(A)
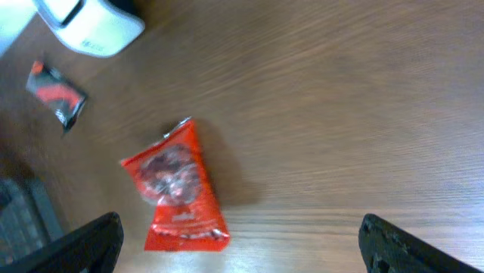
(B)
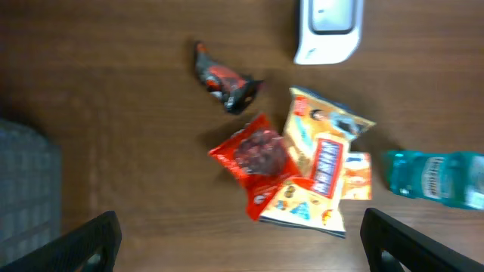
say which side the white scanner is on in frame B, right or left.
Right.
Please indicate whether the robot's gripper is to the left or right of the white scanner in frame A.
Right.
